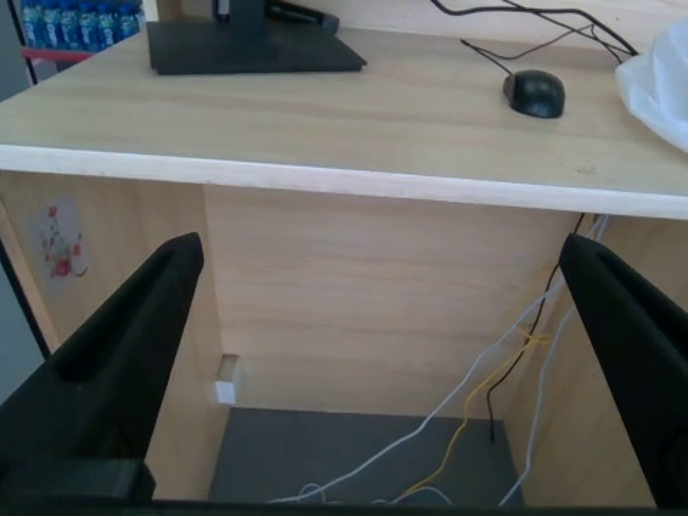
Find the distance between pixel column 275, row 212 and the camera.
around 85.8 cm

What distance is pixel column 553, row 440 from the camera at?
around 95.5 cm

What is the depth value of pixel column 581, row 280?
around 12.4 cm

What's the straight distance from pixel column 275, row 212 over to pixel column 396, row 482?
around 68.5 cm

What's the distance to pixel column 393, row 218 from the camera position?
around 86.2 cm

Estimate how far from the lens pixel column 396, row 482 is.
around 107.8 cm

